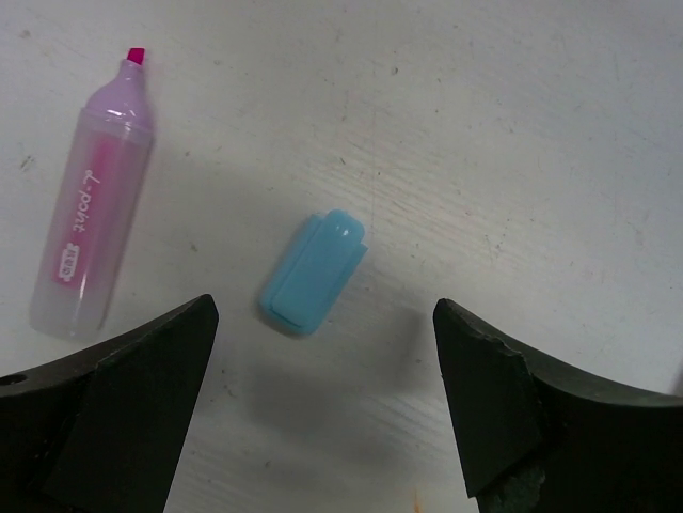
Length of the straight line joining pixel <492, 215> and the pink highlighter at <94, 241>? [mm] Tell me briefly.
They're about 144 mm apart.
Straight-line distance, the blue cap at <312, 271> to pixel <582, 162>? [mm] Tell me briefly.
Estimated: 113 mm.
distance pixel <78, 316> and pixel <115, 191>
[mm] Tell me briefly.
~46 mm
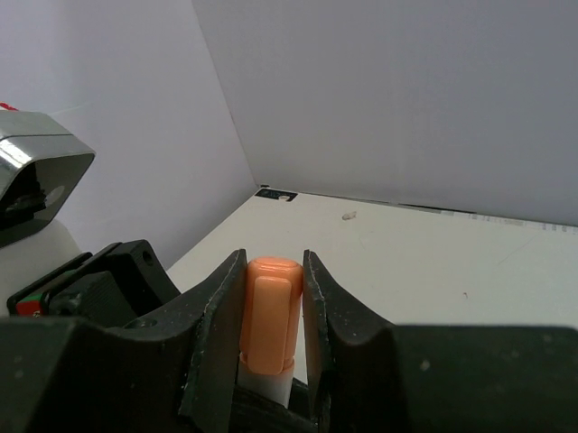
Length of the straight line joining the orange cap at <271, 311> and pixel <348, 89>? [mm] Tell me briefly.
They're about 566 mm apart.
Straight-line distance, pixel <366, 327> to pixel <205, 334>? [mm] Tell me briefly.
Estimated: 33 mm.
distance pixel <487, 220> and pixel <184, 410>
[mm] Tell me briefly.
~625 mm
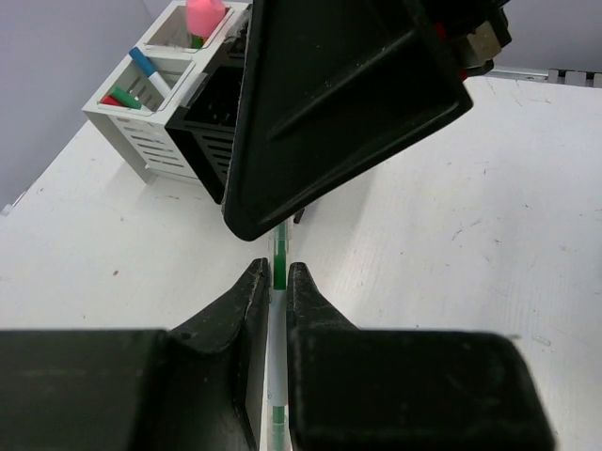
Length of the straight line joining the thin green-marked pen at <280, 252> and the table at <490, 243>? [mm] Tell me briefly.
They're about 287 mm apart.
Straight-line distance, pixel <166, 91> to the containers at <142, 136>? [mm] Tell me briefly.
Estimated: 56 mm.
distance pixel <300, 78> and pixel <481, 23>
[mm] Tell me briefly.
~49 mm
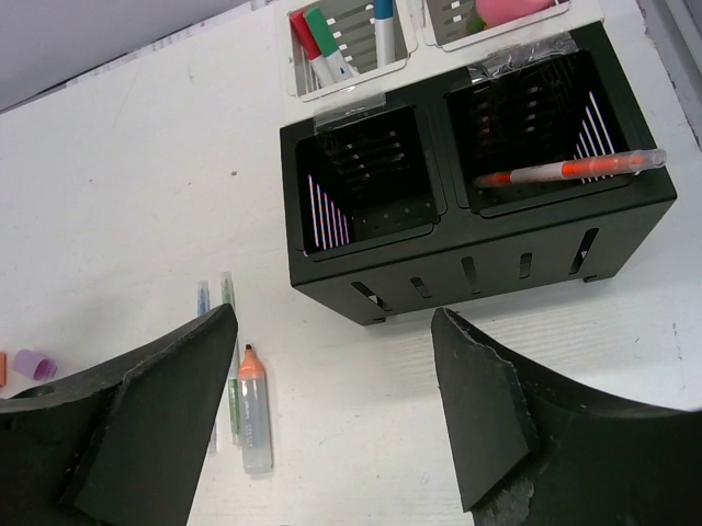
Length of the straight line joining the orange pen at <565, 170> and pixel <42, 213>? [mm] Tell me briefly.
They're about 587 mm apart.
Straight-line distance, pixel <351, 445> to pixel <337, 201>? [mm] Tell me briefly.
Estimated: 187 mm.
distance pixel <369, 436> and pixel <652, 289>
[mm] Tell me briefly.
~227 mm
